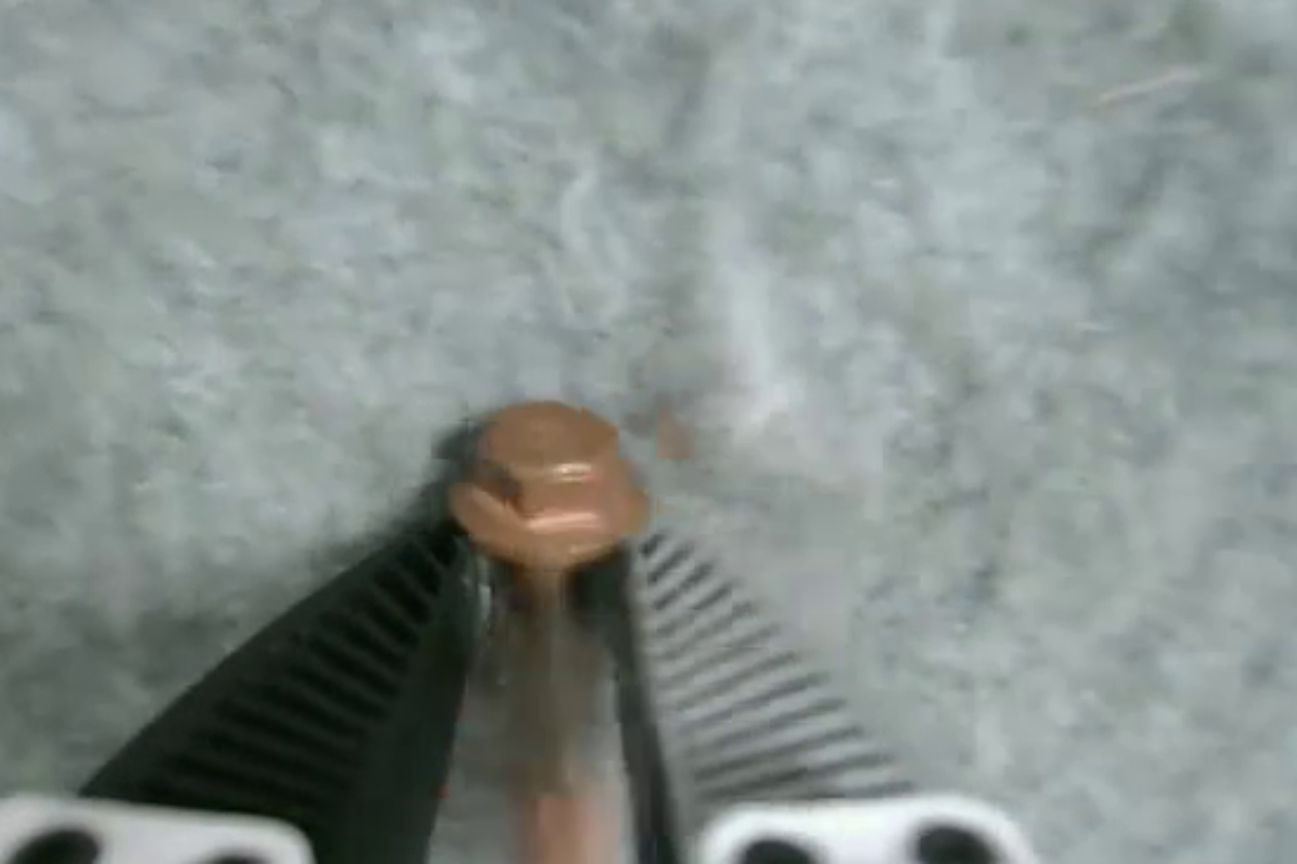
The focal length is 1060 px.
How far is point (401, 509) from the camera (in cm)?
12.5
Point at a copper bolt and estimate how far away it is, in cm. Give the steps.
Pixel: (549, 486)
Opposite edges: (479, 449), (630, 535)
Apparent span = sqrt((630 - 479)^2 + (535 - 449)^2) = 174 px
True span ≈ 1.9 cm
Depth = focal length * true span / apparent span = 1060 * 1.9 / 174 = 11.6 cm
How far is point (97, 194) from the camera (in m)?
0.11
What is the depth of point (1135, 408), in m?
0.12
